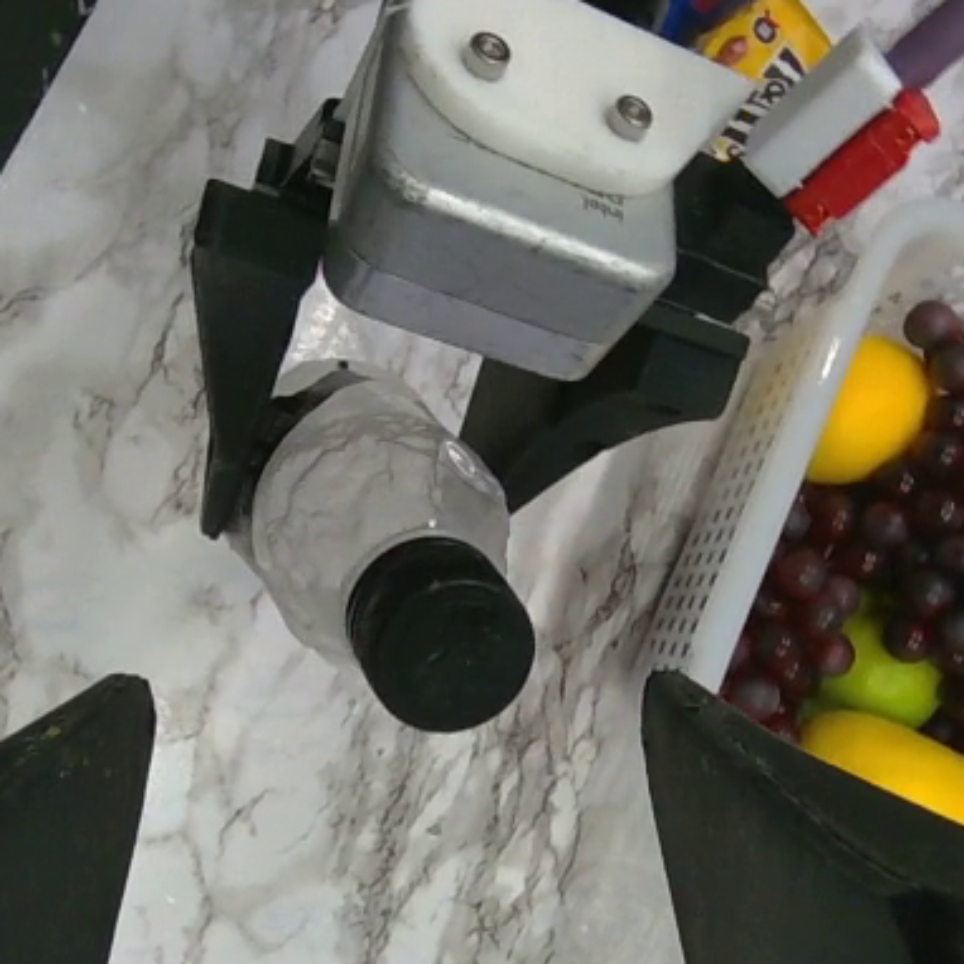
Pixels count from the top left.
Input: Does the black cap fit in 0.6in of space side to side? (yes/no)
Output: no
Input: I need to know which is nearer the camera, the yellow packet or the black cap. Tell me briefly.
Output: The black cap, it seems.
Input: Could you tell me the width of the bottle at (379, 523)? Roughly is fine. Tell me briefly.
Output: 2in
Input: Tell me the distance from the camera to the bottle at (379, 523). Roughly is fine. Tell me briefly.
Output: Maybe 8in.
Input: Could you work out the distance between the yellow packet at (770, 44) and the bottle at (379, 523)? Roughly is fine. Tell me briefly.
Output: Approximately 15in.
